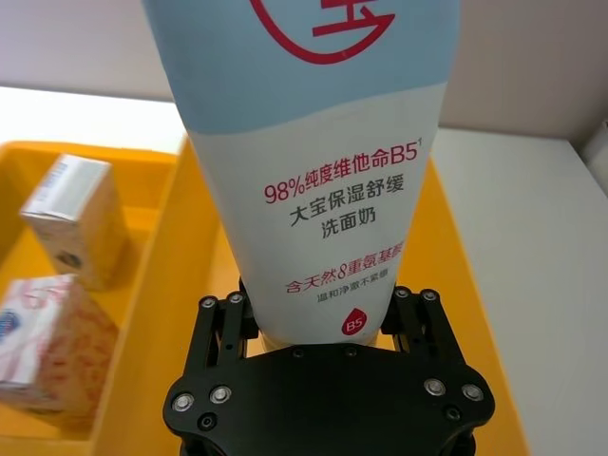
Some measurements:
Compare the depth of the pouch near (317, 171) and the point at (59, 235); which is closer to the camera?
The pouch near (317, 171).

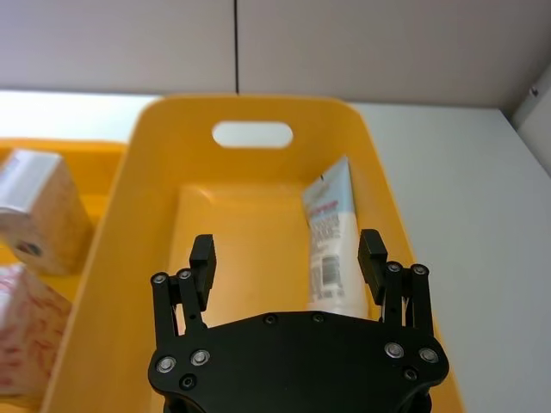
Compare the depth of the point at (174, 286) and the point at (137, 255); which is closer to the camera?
The point at (174, 286).

